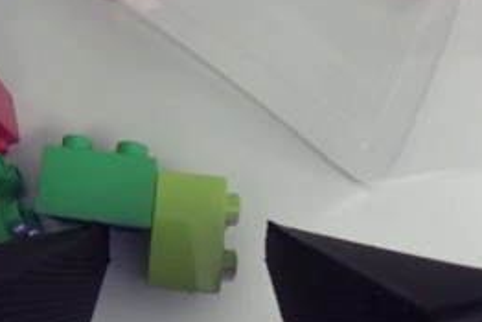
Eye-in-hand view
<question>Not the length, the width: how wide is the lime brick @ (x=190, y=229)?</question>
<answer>Just about 0.7 inches.</answer>
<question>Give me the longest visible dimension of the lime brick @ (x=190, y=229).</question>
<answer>That's around 1.2 inches.</answer>
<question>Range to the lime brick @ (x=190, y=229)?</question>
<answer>It's 4.2 inches away.</answer>
